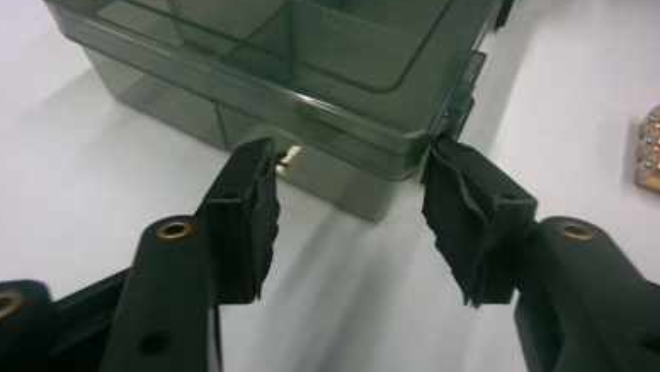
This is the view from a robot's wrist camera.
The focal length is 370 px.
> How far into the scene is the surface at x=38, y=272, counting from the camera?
roughly 11.5 centimetres
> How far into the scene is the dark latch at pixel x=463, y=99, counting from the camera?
roughly 11.6 centimetres
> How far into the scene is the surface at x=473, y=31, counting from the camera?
roughly 12.2 centimetres
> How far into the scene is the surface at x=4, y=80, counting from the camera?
roughly 16.1 centimetres
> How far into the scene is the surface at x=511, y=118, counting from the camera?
roughly 16.7 centimetres
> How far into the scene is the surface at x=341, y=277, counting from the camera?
roughly 12.0 centimetres
